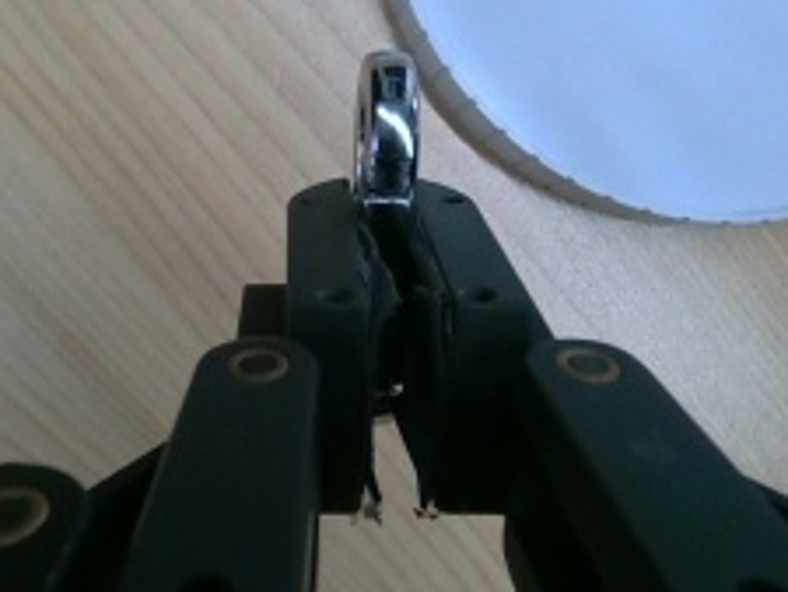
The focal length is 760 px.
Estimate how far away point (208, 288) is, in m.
0.191
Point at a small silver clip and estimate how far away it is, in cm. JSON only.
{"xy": [386, 134], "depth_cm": 9.7}
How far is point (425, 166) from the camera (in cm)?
19.5
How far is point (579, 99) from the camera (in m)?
0.184
